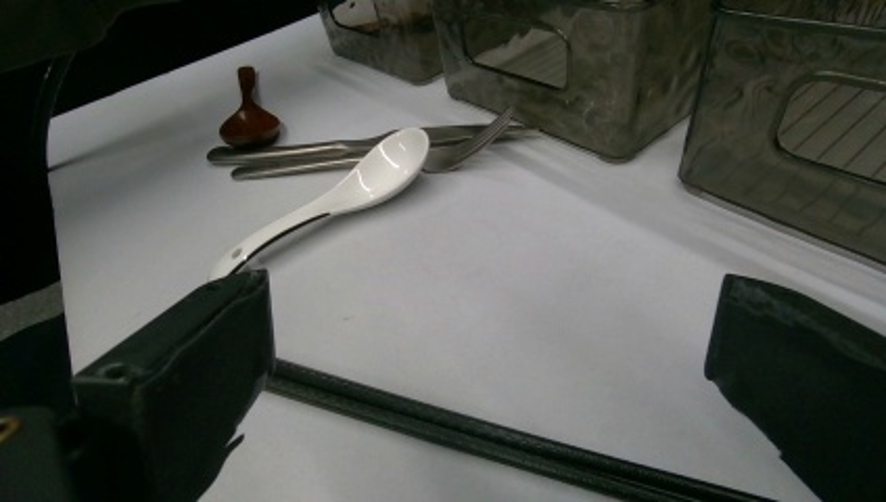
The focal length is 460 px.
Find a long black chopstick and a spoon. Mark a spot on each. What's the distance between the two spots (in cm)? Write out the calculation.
Long black chopstick: pixel (607, 475), depth: about 13.0 cm
Spoon: pixel (385, 172), depth: about 24.1 cm
Offset in the image plane: about 13.2 cm
Depth offset = 24.1 - 13.0 = 11.1 cm
Straight-line distance = sqrt(offset in the image plane^2 + depth offset^2) = sqrt(13.2^2 + 11.1^2) = 17.2 cm
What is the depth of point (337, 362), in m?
0.18
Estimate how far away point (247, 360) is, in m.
0.08
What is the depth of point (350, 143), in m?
0.29
